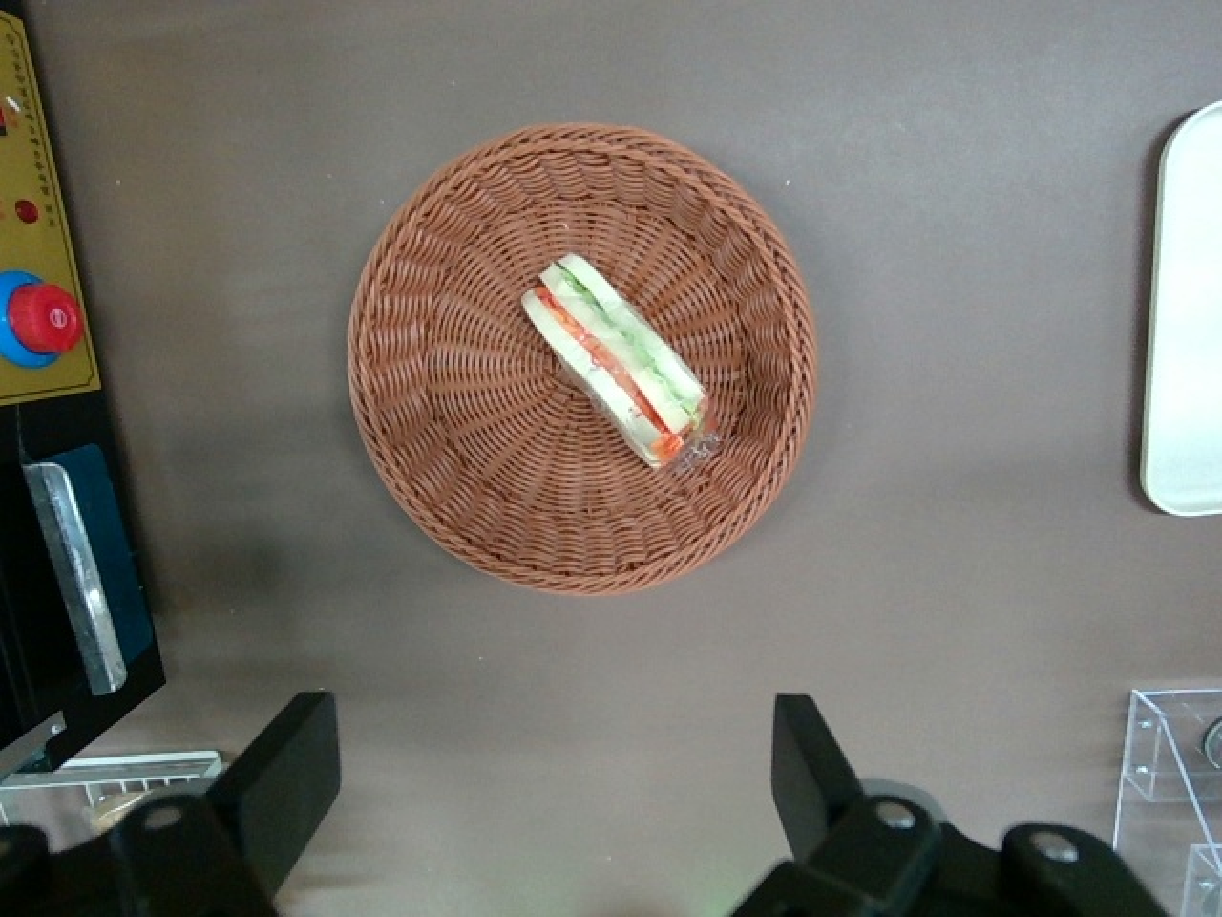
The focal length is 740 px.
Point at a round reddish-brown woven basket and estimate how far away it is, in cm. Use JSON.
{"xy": [440, 440], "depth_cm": 51.6}
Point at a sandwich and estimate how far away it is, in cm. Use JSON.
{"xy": [615, 358], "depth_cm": 41.8}
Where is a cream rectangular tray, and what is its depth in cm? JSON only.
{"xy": [1186, 325], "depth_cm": 47.9}
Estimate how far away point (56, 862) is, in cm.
10.2
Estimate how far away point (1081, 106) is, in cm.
45.3
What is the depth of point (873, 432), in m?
0.51
